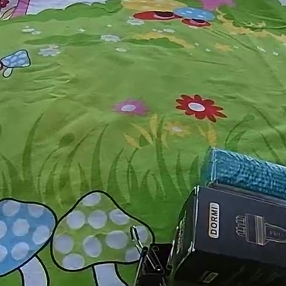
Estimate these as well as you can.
Which is at less depth: the teal box at pixel (255, 176) or the black box at pixel (252, 245)?
the black box
Quick one: depth of the small black binder clip at pixel (150, 274)?
14.2 centimetres
Now determine: point (138, 12) or the green cartoon cloth at pixel (86, 125), which is farther from the camera?
point (138, 12)
What is the depth value of point (128, 40)?
32.3 centimetres
Which of the two, point (95, 93) or point (199, 278), is further from the camera?
point (95, 93)
